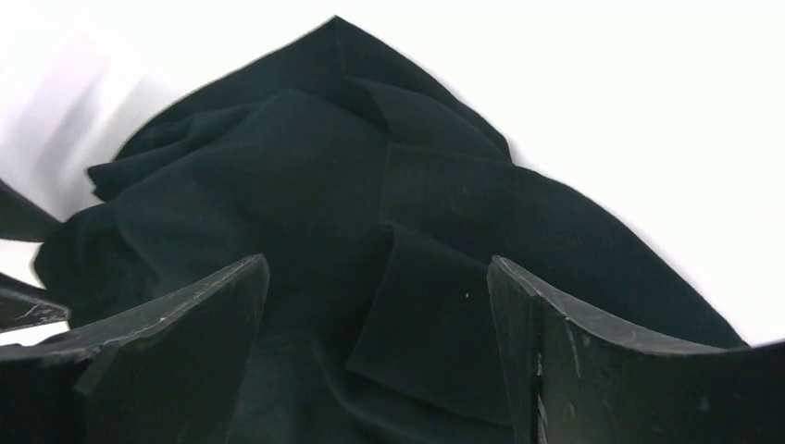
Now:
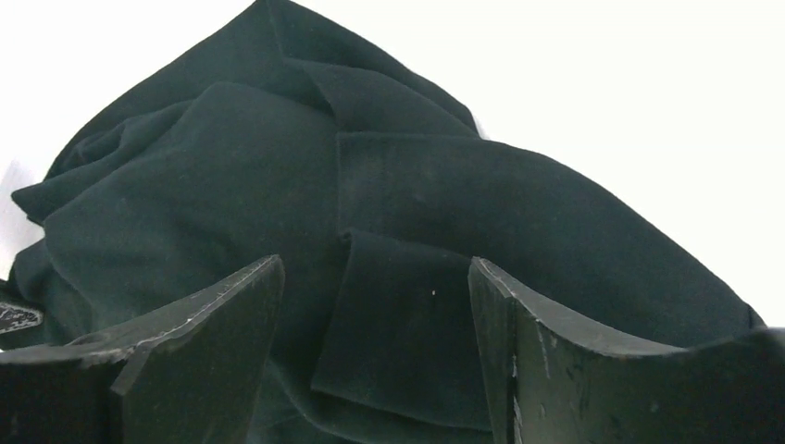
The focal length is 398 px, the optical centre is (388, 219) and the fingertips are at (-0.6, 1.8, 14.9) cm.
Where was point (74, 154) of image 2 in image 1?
[144, 139]
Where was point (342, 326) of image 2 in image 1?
[380, 317]
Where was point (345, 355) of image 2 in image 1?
[379, 343]
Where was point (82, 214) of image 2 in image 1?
[153, 193]
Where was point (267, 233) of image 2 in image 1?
[316, 225]
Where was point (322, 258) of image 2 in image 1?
[365, 256]
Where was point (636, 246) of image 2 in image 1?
[646, 278]
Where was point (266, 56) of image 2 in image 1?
[329, 72]
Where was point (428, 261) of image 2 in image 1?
[462, 263]
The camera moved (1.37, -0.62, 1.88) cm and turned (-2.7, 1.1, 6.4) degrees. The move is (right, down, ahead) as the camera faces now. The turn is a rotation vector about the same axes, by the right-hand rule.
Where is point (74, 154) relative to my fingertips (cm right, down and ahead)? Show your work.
Match in image 1: (144, 139)
Lens distortion: small
Corrected for the turn = (144, 139) rotated by (2.7, -1.1, -6.4) degrees = (122, 147)
Parallax in x = 122 - 74 = 48 px
Pixels from centre = 122 - 388 = -266 px
Depth = (focal length * move right - pixels from centre * move ahead) / parallax = (398 * 1.37 - (-266) * 1.88) / 48 = (545.26 - (-500.08)) / 48 = 1045.34 / 48 = 21.8 cm
Right of the camera: about -17.4 cm
Down from the camera: about -3.6 cm
From the fingertips = (right, down, depth) - fingertips = (-17.4, -3.6, 21.8) - (-0.6, 1.8, 14.9) = (-16.8, -5.4, 6.9) cm
Between the fingers? no
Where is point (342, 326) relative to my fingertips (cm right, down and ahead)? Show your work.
Match in image 1: (380, 317)
Lens distortion: small
Corrected for the turn = (380, 317) rotated by (2.7, -1.1, -6.4) degrees = (382, 298)
Parallax in x = 382 - 342 = 40 px
Pixels from centre = 382 - 388 = -6 px
Depth = (focal length * move right - pixels from centre * move ahead) / parallax = (398 * 1.37 - (-6) * 1.88) / 40 = (545.26 - (-11.28)) / 40 = 556.54 / 40 = 13.9 cm
Right of the camera = (x - centre x) * depth / focal length = (342 - 388) * 13.9 / 398 = -1.6 cm
Down from the camera = (y - centre y) * depth / focal length = (326 - 219) * 13.9 / 398 = 3.7 cm
From the fingertips = (right, down, depth) - fingertips = (-1.6, 3.7, 13.9) - (-0.6, 1.8, 14.9) = (-1.0, 1.9, -1.0) cm
Between the fingers? yes
